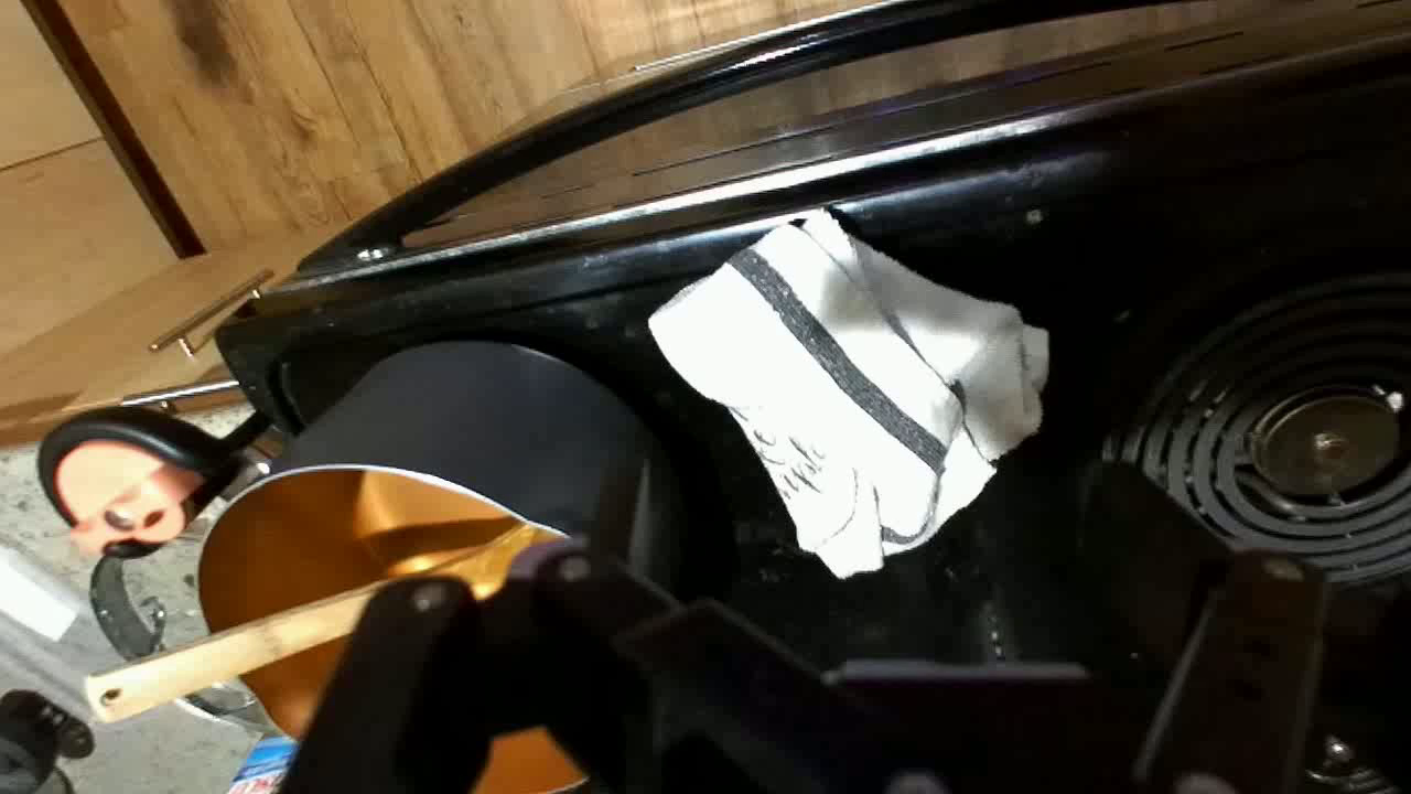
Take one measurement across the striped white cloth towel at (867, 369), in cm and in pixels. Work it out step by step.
Real size ≈ 13.0 cm
Edge pixels: (755, 450), (970, 297)
Size in the image = √((970 - 755)² + (450 - 297)²) = 264 px
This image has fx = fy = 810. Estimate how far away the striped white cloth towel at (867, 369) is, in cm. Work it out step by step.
Depth = focal length · real size / size in the image = 810 · 13.0 / 264 = 39.9 cm
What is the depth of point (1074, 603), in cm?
50.2
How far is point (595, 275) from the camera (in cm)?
42.3
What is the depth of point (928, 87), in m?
0.462
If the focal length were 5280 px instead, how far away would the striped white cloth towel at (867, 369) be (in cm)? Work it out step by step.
Depth = focal length · real size / size in the image = 5280 · 13.0 / 264 = 260.0 cm
